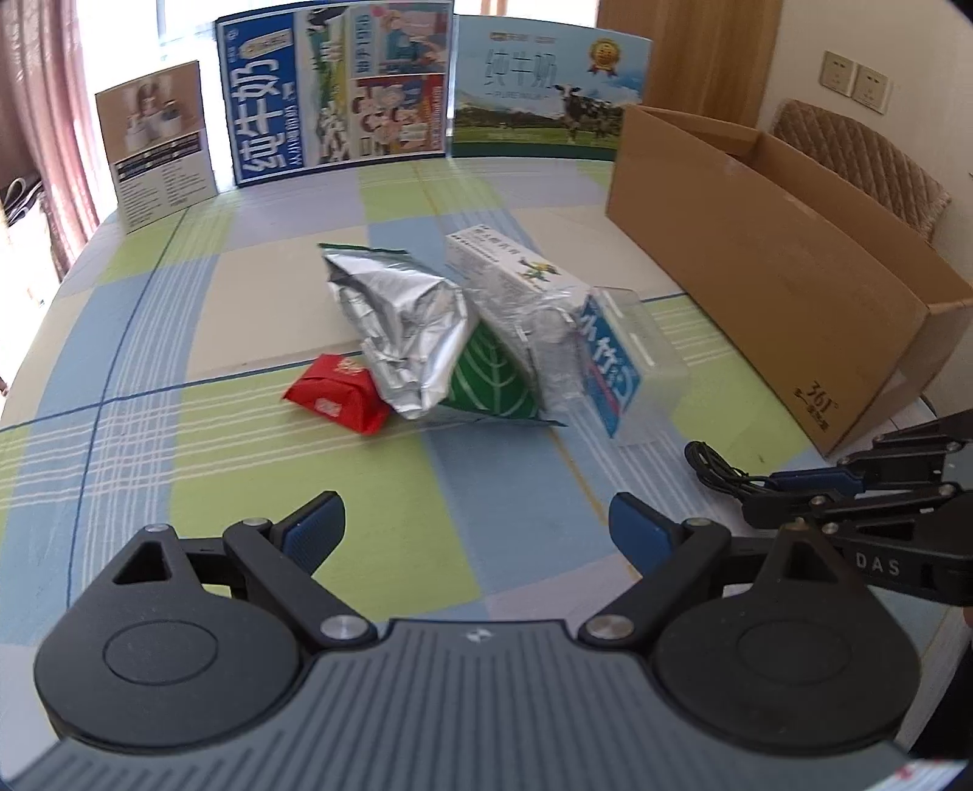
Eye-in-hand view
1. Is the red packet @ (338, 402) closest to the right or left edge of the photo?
left
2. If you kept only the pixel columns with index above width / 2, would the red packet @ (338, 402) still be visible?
no
